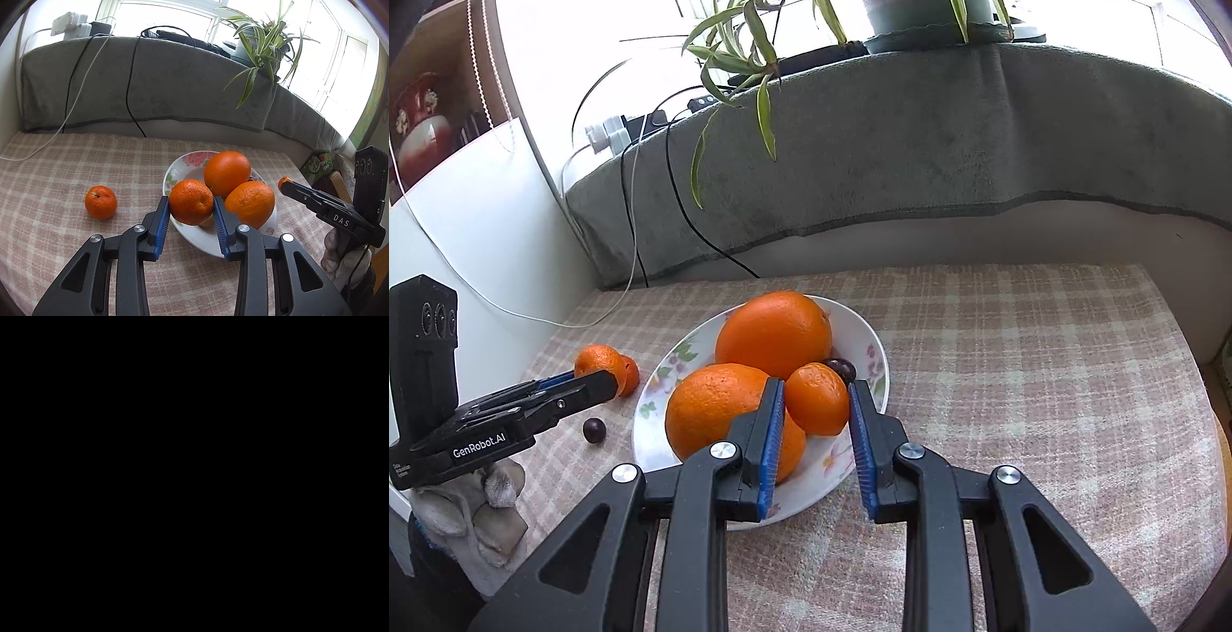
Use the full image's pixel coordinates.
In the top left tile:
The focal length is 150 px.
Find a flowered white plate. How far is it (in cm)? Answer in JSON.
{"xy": [178, 168], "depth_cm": 21.6}
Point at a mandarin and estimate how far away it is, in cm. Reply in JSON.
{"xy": [191, 202], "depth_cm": 10.2}
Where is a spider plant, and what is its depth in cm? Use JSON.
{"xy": [262, 49], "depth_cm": 14.5}
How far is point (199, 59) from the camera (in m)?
0.24
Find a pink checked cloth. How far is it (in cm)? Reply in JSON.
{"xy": [73, 165], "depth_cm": 18.8}
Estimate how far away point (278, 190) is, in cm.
29.0
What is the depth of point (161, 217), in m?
0.09
